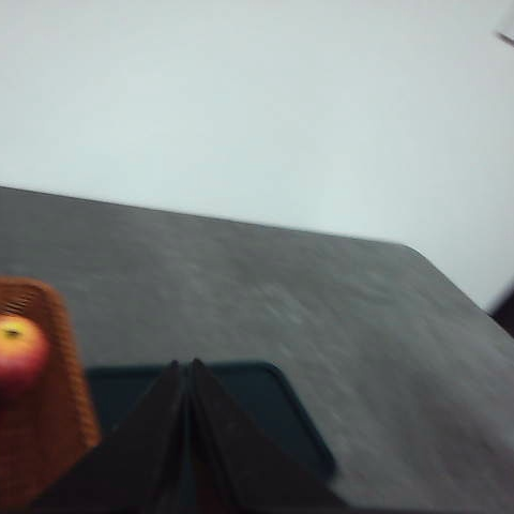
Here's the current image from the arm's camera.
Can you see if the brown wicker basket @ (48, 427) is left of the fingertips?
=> yes
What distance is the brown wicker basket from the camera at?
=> 16.5 inches
